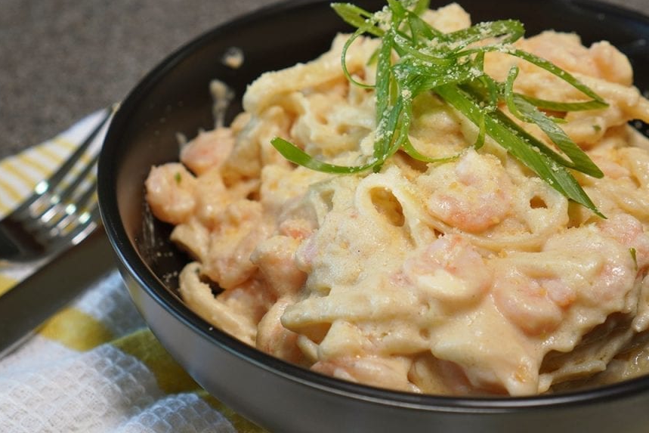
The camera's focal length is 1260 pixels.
Estimate depth: the fork tine located at (63,170).
A. 374 mm B. 172 mm
A
To pick up the fork tine located at (63,170), how wide is it across? A rough figure will do.
3 mm
